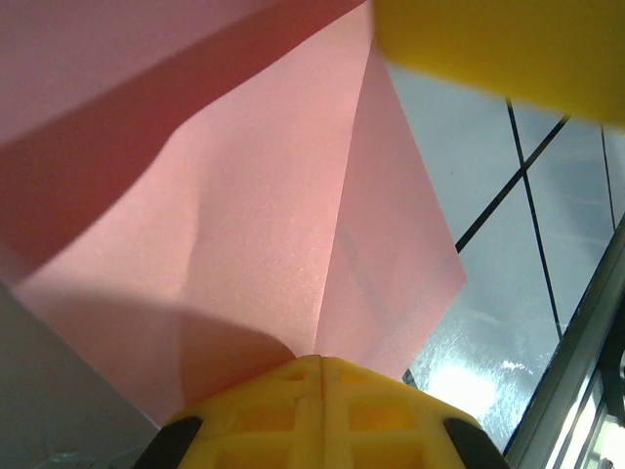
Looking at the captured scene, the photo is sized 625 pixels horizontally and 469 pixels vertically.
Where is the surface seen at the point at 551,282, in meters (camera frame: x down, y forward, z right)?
(0.023, 0.188, 0.118)

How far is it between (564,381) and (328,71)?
8.30 inches

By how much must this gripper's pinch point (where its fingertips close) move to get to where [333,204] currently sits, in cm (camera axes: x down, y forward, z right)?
(-4.2, 0.3, 0.4)

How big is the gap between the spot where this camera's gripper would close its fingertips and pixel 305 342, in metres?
0.009

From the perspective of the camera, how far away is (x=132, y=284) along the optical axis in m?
0.067

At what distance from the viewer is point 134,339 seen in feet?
0.224

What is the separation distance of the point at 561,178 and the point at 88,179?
204 millimetres

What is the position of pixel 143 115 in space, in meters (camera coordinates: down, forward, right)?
(-0.021, 0.067, -0.029)

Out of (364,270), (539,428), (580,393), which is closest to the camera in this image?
(364,270)

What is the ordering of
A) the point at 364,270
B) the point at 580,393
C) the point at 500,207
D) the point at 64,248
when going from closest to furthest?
the point at 64,248 → the point at 364,270 → the point at 500,207 → the point at 580,393

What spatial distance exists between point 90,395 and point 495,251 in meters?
0.141

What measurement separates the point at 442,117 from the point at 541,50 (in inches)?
3.36

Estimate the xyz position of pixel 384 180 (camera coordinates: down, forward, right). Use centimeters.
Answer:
(-1.6, 10.8, 2.1)

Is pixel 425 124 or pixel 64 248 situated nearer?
pixel 64 248

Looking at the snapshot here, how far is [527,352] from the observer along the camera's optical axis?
0.176 metres

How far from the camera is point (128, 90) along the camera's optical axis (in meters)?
0.065

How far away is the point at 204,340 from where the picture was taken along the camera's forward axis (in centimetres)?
7.6

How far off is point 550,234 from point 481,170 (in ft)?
0.235

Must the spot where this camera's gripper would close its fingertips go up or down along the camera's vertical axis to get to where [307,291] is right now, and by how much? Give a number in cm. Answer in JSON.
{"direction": "up", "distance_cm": 2.1}

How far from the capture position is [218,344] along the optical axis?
7.8 centimetres

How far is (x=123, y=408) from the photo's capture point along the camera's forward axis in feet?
0.226

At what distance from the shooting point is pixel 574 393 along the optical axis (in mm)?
217

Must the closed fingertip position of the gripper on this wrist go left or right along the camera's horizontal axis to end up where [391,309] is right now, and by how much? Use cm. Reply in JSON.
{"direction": "right", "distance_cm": 2.2}

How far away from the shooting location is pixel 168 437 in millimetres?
59

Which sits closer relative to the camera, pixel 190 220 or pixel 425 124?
pixel 190 220

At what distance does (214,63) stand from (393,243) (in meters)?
0.067

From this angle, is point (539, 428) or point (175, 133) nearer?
point (175, 133)
